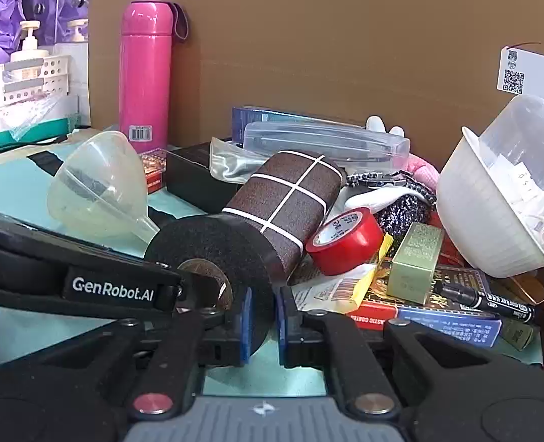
(1) please estimate depth for pixel (168,152)
Solution: approximately 0.360 m
(2) Pixel (315,318) is less than 0.18 m from camera, true?
Solution: yes
(3) What is the distance between pixel (4,80) and pixel (168,152), measured point to point?
Solution: approximately 0.383 m
(4) what's the real distance pixel (507,109) to pixel (336,244)
Solution: approximately 0.155 m
(5) I want to know how far pixel (529,167) is from the camera.
Solution: approximately 0.191 m
(6) how far apart pixel (315,318) and pixel (529,167)
Solution: approximately 0.183 m
